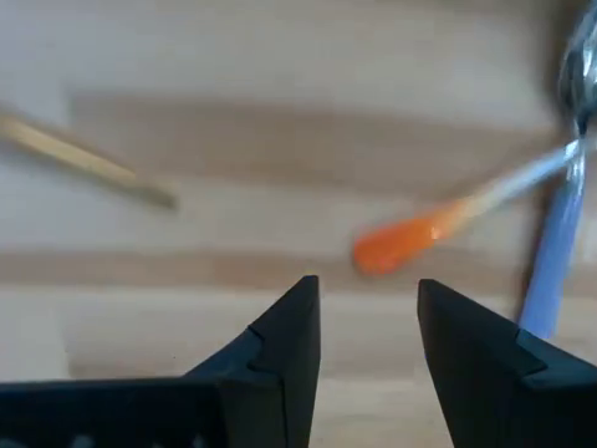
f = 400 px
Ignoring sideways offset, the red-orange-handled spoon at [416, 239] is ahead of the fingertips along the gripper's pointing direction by 64 mm.
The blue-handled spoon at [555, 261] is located 118 mm from the end effector's fingertips.
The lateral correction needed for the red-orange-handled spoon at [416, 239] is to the right.
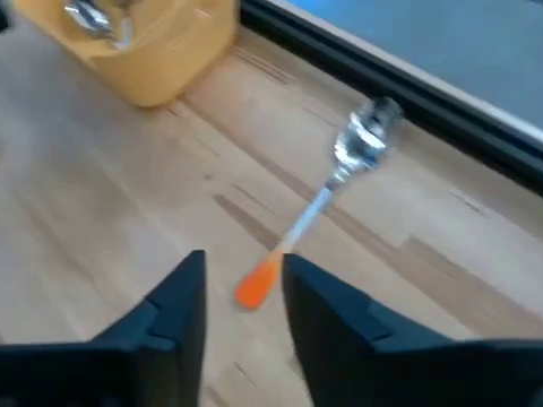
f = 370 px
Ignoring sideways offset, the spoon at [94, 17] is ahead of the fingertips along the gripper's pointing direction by 304 mm.
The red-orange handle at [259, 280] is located 137 mm from the end effector's fingertips.
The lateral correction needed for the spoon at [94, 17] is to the left.
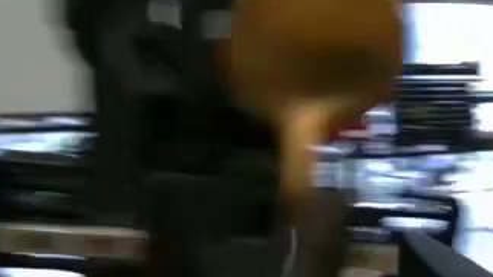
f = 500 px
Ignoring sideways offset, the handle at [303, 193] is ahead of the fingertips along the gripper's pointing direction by 58 mm.
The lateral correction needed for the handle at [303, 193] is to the left.
